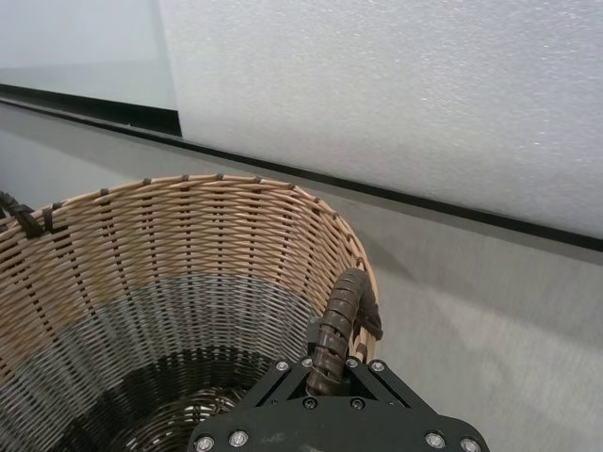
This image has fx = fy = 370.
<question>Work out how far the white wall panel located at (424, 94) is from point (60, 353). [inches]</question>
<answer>Around 17in</answer>
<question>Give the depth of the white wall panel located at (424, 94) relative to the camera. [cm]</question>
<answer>Around 36cm</answer>
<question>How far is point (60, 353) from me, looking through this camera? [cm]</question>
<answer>Around 35cm</answer>
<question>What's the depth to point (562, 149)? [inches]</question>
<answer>Around 12in</answer>
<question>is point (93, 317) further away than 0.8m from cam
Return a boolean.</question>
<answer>False</answer>
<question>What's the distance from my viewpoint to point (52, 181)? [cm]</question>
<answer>Around 122cm</answer>
